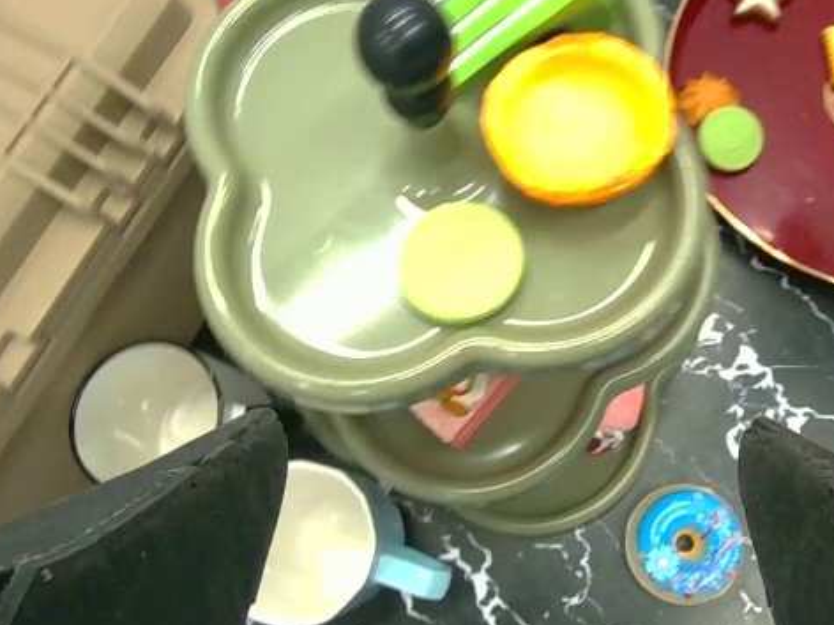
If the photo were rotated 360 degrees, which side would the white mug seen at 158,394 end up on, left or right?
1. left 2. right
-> 1
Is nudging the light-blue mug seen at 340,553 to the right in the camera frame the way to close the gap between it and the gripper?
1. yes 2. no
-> 1
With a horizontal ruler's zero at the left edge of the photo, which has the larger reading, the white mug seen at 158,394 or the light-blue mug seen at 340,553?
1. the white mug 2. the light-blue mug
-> 2
